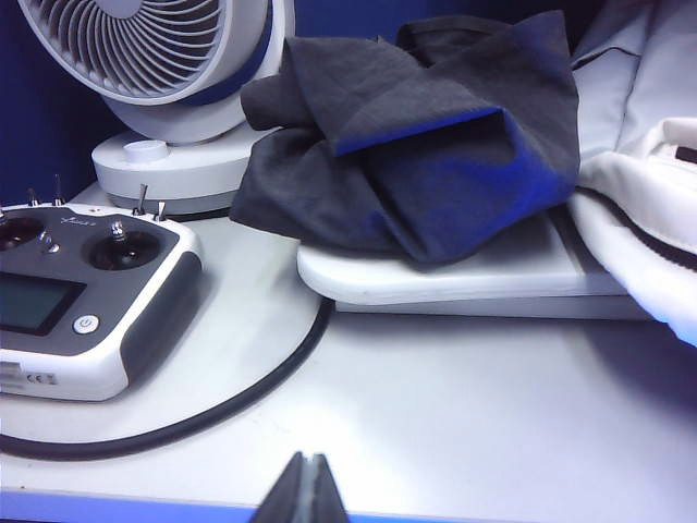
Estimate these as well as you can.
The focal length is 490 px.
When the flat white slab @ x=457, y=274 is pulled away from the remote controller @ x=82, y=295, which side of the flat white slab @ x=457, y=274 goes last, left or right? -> left
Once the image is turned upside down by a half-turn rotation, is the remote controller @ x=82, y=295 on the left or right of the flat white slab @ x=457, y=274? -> right
